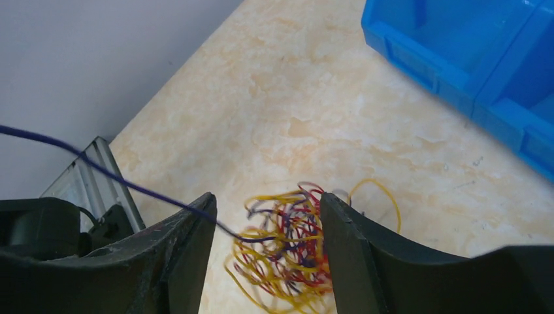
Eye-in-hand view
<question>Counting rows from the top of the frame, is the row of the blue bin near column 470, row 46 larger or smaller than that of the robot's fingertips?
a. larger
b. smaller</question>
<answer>b.</answer>
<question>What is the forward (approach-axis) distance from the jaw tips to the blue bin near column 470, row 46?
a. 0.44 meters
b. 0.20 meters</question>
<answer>b.</answer>
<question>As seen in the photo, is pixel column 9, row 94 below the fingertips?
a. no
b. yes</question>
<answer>a.</answer>
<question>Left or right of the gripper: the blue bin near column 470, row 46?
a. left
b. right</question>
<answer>b.</answer>
